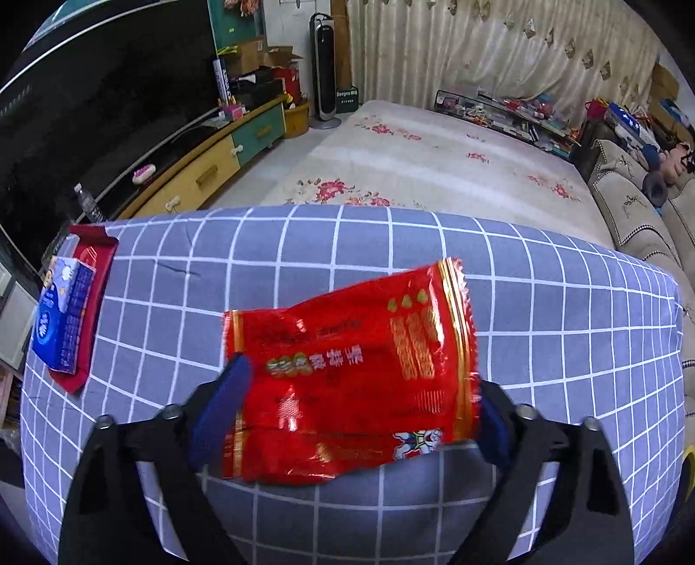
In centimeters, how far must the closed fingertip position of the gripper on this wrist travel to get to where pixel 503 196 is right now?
125.5

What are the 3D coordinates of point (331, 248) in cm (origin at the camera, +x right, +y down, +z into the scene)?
(-0.6, -1.7, 12.1)

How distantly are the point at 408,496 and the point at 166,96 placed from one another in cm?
164.9

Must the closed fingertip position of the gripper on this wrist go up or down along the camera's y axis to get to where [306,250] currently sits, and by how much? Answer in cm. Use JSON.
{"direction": "up", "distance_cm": 5.1}

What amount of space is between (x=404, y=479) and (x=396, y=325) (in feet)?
0.208

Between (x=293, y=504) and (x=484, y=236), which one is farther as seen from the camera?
(x=484, y=236)

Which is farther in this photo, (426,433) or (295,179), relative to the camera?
(295,179)

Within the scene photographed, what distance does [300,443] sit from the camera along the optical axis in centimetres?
9.1

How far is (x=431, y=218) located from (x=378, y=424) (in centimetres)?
10.5

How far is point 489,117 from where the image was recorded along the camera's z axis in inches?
60.78

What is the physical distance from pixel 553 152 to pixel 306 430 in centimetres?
236.1

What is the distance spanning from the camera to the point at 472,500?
75 millimetres

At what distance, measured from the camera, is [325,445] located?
91 millimetres

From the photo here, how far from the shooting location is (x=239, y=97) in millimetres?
1202

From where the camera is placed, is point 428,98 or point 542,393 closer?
point 542,393

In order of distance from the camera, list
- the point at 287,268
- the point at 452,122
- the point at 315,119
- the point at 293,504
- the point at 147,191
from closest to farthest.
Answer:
the point at 293,504 < the point at 287,268 < the point at 147,191 < the point at 452,122 < the point at 315,119

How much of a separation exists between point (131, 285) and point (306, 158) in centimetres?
125.9

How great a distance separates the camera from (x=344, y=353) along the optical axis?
97mm

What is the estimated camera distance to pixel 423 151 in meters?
1.256

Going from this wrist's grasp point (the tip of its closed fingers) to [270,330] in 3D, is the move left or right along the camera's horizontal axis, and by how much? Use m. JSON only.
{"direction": "left", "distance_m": 0.030}

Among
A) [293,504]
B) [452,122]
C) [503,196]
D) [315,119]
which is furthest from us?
[315,119]

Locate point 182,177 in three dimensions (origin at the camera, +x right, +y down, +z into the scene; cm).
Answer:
(-75.1, -50.4, 99.6)

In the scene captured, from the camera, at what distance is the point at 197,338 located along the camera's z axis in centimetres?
10.9

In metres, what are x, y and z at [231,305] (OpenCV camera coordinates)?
(-0.051, 0.009, 0.112)

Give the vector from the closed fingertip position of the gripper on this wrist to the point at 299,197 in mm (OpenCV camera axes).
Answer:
(-181, -393, 892)

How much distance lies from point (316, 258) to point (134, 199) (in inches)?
45.27

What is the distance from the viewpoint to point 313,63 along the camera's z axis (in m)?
1.415
